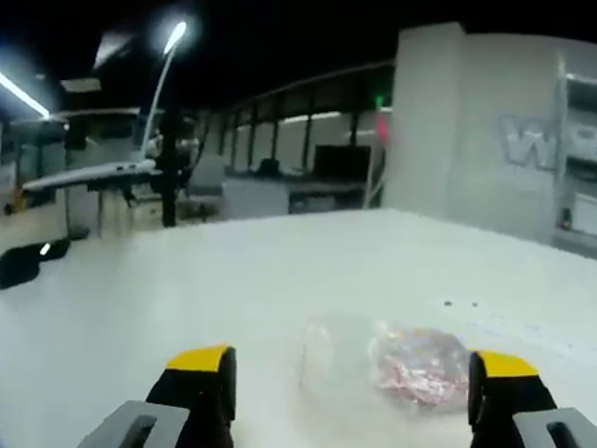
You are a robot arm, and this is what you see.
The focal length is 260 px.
Is the white table at column 303, row 283 located more distant from the camera compared to pixel column 369, row 205?
1. Yes 2. No
Answer: 2. No
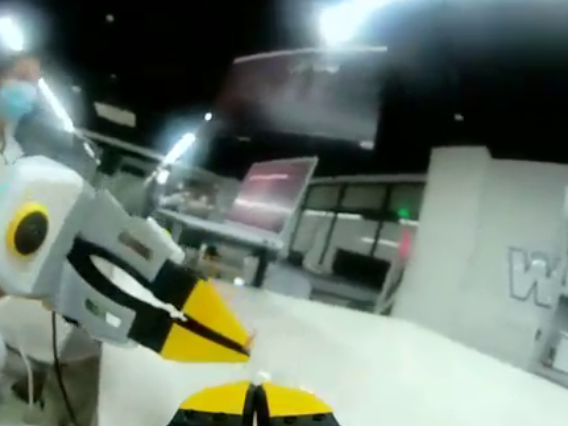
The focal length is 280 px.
Is pixel column 104, row 223 located more distant from the camera compared to pixel column 40, row 216?
1. No 2. Yes
Answer: 2. Yes
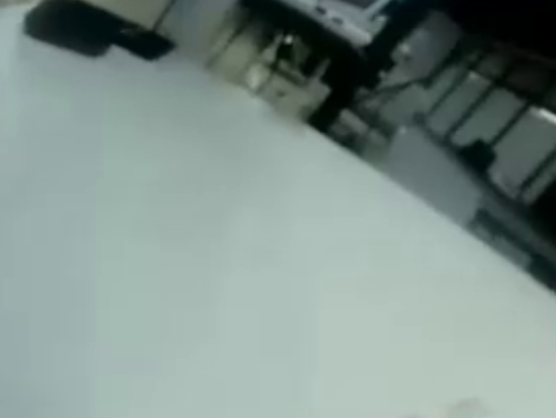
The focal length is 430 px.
Is pixel column 424, row 323 located more distant from the camera compared to pixel column 192, row 70?
1. Yes 2. No
Answer: 2. No
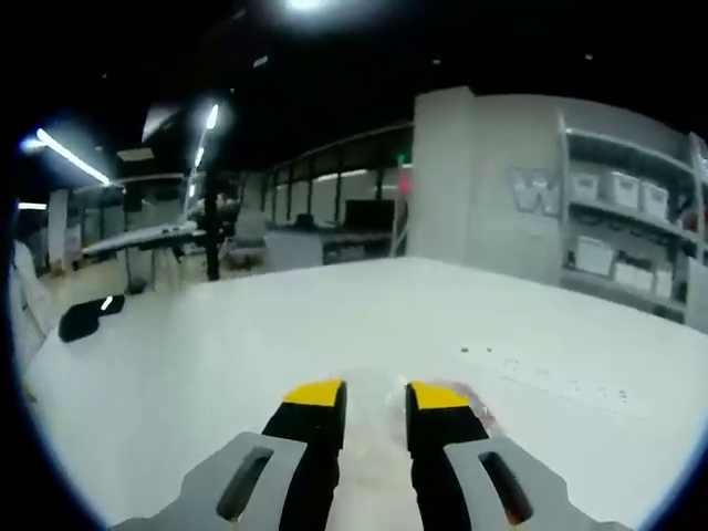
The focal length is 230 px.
Is the table at column 221, row 354 located more distant from the camera compared to pixel column 358, row 344?
1. No 2. Yes
Answer: 1. No
